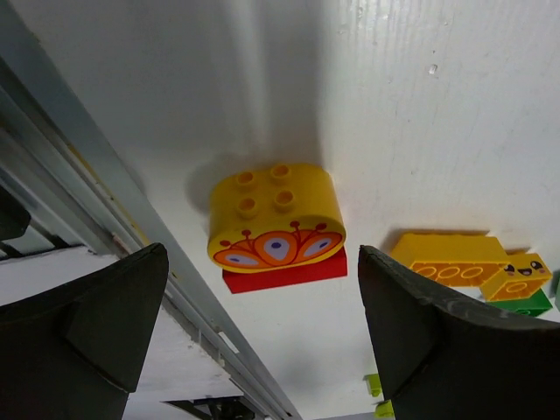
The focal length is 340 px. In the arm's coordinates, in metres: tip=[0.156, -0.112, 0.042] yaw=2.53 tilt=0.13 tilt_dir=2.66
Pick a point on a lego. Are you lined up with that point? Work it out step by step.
Lego: pixel (275, 216)
Going straight down, the gripper lands at: (260, 246)
Error right in the image ≈ 0.007 m
Error up in the image ≈ 0.016 m
Image right, in the arm's axes = (cos(yaw), sin(yaw)) = (cos(2.53), sin(2.53)) = (-0.819, 0.574)
Image up, in the arm's axes = (-sin(yaw), cos(yaw)) = (-0.574, -0.819)
Move = error right * image right + error up * image up = 0.007 * (-0.819, 0.574) + 0.016 * (-0.574, -0.819) = (-0.015, -0.009) m
Goal = tip + move = (0.156, -0.112) + (-0.015, -0.009) = (0.141, -0.121) m
Distance to move = sqrt((-0.015)^2 + (-0.009)^2) = 0.017 m
Lined up (within 0.02 m)? 0.017 < 0.02, so yes
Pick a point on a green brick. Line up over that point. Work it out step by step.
Green brick: pixel (531, 306)
Going straight down, the gripper lands at: (260, 246)
Error right in the image ≈ 0.209 m
Error up in the image ≈ -0.125 m
Image right, in the arm's axes = (cos(yaw), sin(yaw)) = (cos(2.53), sin(2.53)) = (-0.819, 0.574)
Image up, in the arm's axes = (-sin(yaw), cos(yaw)) = (-0.574, -0.819)
Move = error right * image right + error up * image up = 0.209 * (-0.819, 0.574) + (-0.125) * (-0.574, -0.819) = (-0.099, 0.222) m
Goal = tip + move = (0.156, -0.112) + (-0.099, 0.222) = (0.057, 0.110) m
Distance to move = sqrt((-0.099)^2 + 0.222^2) = 0.243 m
Lined up already (within 0.02 m)? 0.243 >= 0.02, so no
